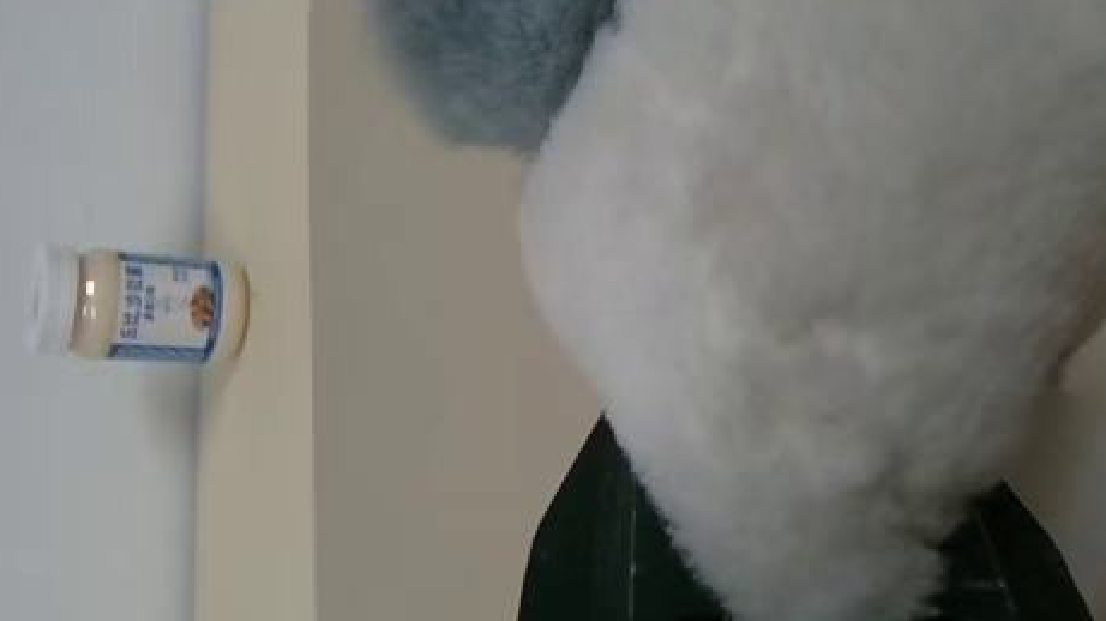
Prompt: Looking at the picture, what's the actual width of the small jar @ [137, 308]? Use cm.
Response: 5.8

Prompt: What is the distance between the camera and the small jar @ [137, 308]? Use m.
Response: 0.495

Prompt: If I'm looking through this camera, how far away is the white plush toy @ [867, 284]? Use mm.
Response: 58

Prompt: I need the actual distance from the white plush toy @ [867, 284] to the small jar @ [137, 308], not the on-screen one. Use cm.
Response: 52.9

